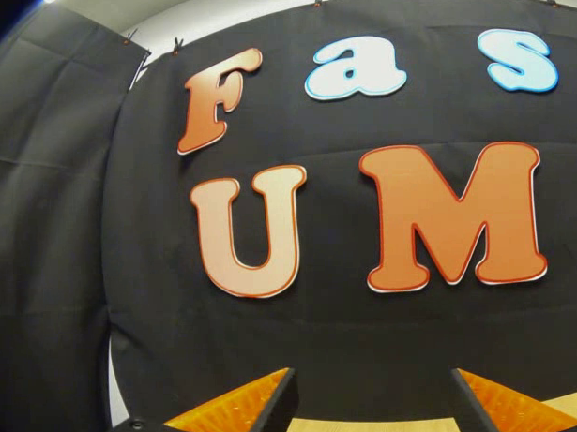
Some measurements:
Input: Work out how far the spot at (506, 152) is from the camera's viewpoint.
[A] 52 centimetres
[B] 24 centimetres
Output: [A]
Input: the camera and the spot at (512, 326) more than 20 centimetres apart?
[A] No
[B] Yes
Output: [B]
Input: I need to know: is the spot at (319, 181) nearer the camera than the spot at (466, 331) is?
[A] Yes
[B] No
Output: [B]
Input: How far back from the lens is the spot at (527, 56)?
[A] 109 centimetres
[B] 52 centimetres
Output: [B]
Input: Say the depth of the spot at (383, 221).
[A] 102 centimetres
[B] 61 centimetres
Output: [B]
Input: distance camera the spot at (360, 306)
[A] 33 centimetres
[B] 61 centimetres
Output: [B]
